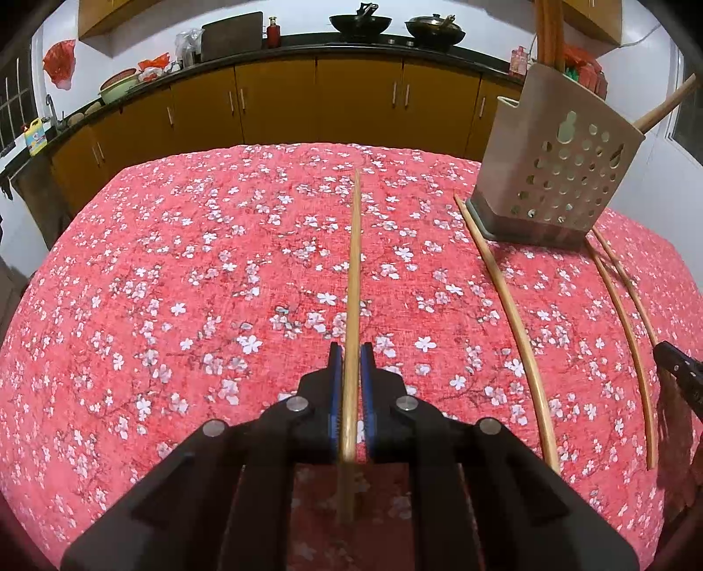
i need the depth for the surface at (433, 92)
About 37.8 inches.
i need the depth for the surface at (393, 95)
About 39.0 inches.
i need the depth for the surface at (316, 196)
About 8.6 inches.
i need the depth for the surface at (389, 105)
About 40.6 inches.
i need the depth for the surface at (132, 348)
About 4.8 inches.
